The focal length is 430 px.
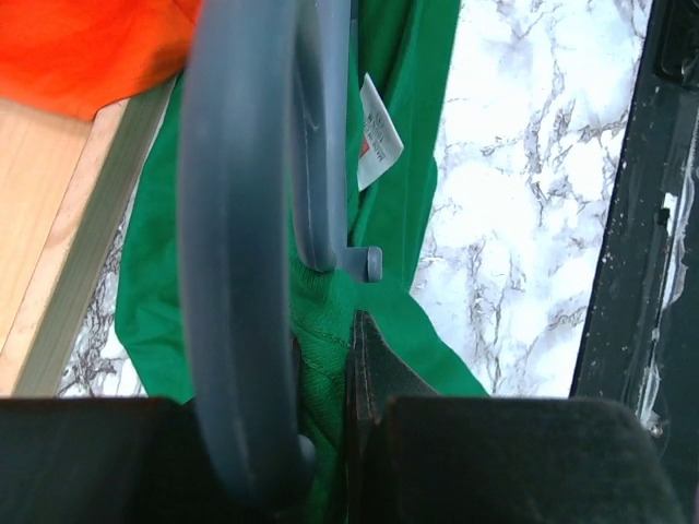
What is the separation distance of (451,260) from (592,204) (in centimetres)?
14.4

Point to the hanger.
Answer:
(235, 274)

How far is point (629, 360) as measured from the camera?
37.4 centimetres

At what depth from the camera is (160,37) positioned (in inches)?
11.87

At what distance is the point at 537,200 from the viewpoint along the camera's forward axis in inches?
14.95

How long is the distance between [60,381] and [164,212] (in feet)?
0.488

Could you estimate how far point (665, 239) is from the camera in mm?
390

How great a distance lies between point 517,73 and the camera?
39.0 cm

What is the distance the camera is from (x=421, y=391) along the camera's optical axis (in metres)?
0.080

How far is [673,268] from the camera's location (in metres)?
0.385

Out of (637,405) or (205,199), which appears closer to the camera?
(205,199)

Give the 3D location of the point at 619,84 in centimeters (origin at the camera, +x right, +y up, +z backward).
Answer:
(25.3, 17.4, -40.2)

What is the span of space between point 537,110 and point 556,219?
4.02 inches

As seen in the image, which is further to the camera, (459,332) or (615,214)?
(615,214)

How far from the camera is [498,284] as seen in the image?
1.204 feet

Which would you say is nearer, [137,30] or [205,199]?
[205,199]

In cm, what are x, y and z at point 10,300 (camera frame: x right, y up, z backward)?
(-25.6, -2.5, -31.6)

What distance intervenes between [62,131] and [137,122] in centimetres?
7.0
